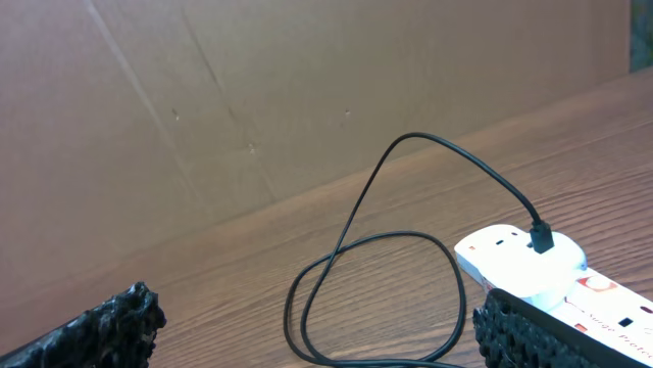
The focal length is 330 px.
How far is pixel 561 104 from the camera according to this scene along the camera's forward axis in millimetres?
568

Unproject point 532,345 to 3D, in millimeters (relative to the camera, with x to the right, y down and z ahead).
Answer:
(47, 37, 74)

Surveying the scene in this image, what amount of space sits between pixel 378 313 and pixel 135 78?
559 mm

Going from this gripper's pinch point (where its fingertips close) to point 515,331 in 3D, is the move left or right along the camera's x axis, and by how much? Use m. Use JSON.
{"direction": "right", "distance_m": 0.047}

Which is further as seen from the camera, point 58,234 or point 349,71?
point 58,234

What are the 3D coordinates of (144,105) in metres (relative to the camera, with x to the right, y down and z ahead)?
(-0.326, -0.140, 0.599)

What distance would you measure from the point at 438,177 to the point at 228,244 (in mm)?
375

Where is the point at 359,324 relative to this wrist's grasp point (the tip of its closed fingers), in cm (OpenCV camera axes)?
(3.6, 10.4, 22.9)

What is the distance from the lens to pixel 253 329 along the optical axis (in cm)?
37.5

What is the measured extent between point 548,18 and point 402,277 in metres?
0.503

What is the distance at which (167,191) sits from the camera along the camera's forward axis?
2.177 ft

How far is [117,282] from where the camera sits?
24.57 inches

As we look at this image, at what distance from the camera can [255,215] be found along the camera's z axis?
0.657 meters

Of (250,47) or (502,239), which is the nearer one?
(502,239)

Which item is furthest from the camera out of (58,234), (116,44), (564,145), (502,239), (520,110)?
(58,234)

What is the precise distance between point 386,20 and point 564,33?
0.300 metres

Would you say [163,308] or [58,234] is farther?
[58,234]

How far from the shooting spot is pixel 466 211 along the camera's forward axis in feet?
1.358

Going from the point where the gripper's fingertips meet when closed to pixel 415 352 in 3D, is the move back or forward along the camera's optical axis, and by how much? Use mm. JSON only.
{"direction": "forward", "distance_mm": 182}

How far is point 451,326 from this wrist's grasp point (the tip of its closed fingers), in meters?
0.237

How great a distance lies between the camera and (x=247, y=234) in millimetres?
597

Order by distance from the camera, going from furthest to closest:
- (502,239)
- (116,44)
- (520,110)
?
(520,110) → (116,44) → (502,239)

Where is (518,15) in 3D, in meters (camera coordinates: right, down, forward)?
(0.321, -0.274, 0.538)

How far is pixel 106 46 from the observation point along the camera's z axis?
1.842 ft

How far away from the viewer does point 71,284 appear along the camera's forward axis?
2.324ft

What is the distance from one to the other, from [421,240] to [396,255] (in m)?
0.036

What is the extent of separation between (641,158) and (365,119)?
37.9cm
